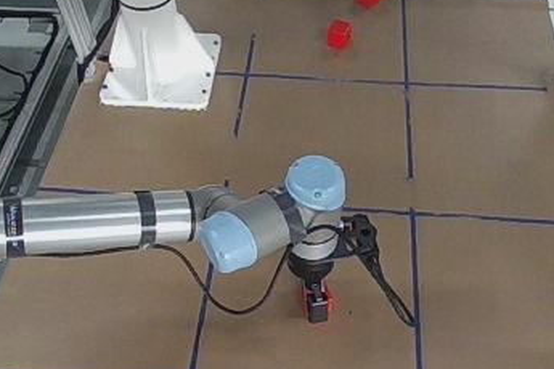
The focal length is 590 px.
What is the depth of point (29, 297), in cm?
112.2
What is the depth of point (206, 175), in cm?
130.1
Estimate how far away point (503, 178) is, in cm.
129.5
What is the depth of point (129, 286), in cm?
113.7
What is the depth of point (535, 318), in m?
1.100
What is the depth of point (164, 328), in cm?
108.8
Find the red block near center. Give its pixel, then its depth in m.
(339, 32), 1.518 m
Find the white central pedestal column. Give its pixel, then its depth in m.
(156, 60), 1.376 m
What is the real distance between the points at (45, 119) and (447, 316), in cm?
209.5
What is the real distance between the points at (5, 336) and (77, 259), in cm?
19.1
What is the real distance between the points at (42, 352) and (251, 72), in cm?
81.8
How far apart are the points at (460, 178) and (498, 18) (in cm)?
59.9
